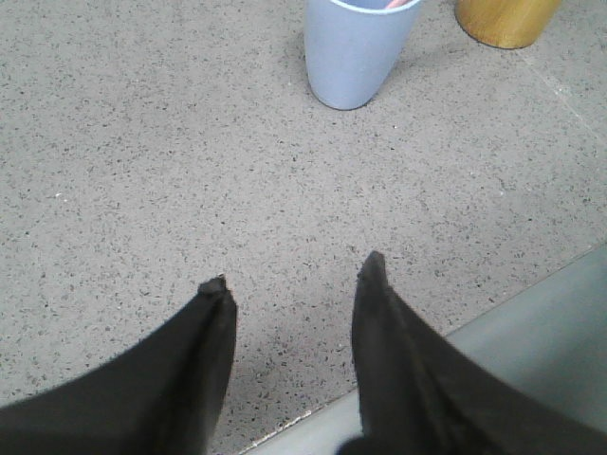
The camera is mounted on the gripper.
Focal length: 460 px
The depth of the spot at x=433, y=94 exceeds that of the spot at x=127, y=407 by 32.4 cm.
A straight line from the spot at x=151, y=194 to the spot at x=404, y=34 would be 20.2 cm long.
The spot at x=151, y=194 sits 32.4 cm from the camera.
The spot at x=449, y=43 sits 41.8 cm from the camera.
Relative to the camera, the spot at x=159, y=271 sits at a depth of 30.0 cm.
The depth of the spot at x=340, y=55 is 31.1 cm.
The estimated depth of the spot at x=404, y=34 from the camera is 30.5 cm.
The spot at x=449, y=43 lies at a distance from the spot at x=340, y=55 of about 15.7 cm.
